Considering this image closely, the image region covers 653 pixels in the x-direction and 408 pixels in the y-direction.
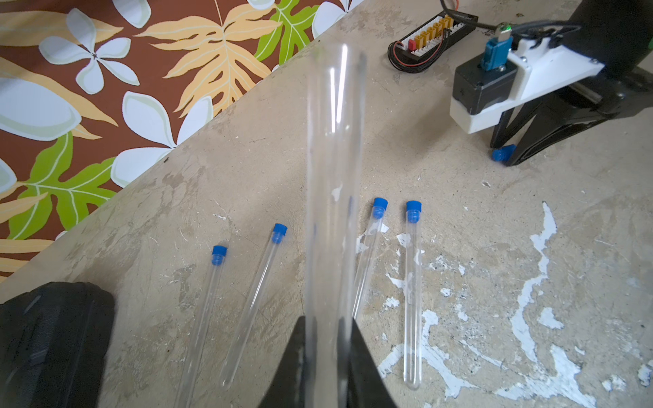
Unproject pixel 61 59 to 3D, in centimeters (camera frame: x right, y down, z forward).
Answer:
(-35.7, -17.9, 30.8)

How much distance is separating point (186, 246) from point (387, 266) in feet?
0.876

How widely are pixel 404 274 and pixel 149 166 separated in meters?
0.488

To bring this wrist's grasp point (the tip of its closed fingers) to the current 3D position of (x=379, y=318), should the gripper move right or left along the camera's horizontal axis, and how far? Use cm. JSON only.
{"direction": "right", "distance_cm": 5.1}

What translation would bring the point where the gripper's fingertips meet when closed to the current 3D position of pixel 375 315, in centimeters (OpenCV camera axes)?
(4.8, 5.3, 12.6)

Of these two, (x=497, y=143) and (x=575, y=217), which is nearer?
(x=575, y=217)

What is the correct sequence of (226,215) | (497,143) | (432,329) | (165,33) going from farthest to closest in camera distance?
(165,33) > (226,215) > (497,143) > (432,329)

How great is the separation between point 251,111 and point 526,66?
0.402 m

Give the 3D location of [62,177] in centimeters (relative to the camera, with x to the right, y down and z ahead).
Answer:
(-42.4, -3.6, 36.8)

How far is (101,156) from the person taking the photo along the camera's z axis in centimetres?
38.7

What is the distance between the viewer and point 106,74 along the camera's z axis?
0.344 m

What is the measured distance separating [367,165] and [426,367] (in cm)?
21.5

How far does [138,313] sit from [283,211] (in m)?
0.212

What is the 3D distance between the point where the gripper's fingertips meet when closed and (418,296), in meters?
0.158

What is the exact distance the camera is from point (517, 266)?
0.698 ft

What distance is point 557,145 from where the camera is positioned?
0.854 ft

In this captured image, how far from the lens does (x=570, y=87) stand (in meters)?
0.185

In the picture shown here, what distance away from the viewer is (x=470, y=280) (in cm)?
21.7

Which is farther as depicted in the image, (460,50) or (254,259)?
(460,50)

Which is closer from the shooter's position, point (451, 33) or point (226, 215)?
point (226, 215)

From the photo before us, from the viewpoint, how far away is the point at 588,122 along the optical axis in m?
0.198

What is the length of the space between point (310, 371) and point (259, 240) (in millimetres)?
239

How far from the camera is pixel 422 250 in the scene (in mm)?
240

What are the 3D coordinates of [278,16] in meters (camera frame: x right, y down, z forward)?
(-0.096, -0.352, 0.465)

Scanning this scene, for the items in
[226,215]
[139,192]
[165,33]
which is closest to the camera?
[226,215]

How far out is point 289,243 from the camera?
0.281 m

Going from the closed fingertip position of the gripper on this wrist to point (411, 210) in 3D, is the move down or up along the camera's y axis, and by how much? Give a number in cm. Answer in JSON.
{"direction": "up", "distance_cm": 4.1}
